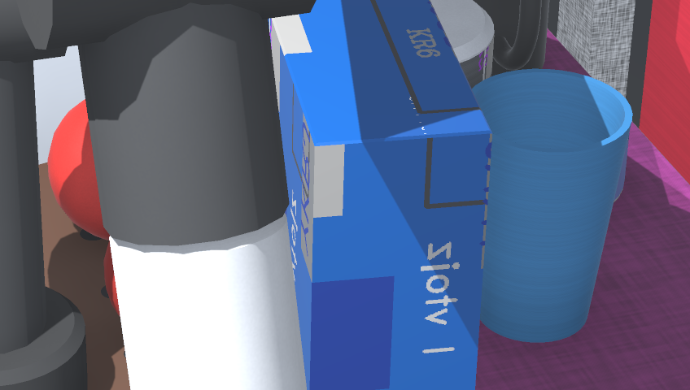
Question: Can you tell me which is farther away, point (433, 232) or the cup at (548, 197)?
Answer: I think the cup at (548, 197).

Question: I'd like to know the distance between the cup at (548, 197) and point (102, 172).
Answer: Looks like 42 centimetres.

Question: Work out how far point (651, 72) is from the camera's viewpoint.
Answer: Around 163 centimetres.

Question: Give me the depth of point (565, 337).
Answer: I'd estimate 96 centimetres.

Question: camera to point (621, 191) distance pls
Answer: 105 centimetres.

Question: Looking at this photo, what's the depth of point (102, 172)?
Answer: 51 centimetres.

